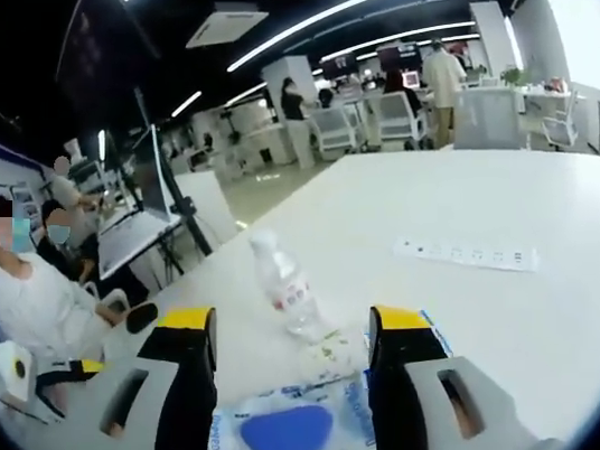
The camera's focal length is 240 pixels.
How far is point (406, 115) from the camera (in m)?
2.19
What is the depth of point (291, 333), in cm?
32.7
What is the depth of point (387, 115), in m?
2.40
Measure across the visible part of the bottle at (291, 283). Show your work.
Physical size ~ 5.4 cm
Edge pixels: (267, 296), (306, 277)
Size in pixels = sqrt((306 - 267)**2 + (296 - 277)**2) = 43 px
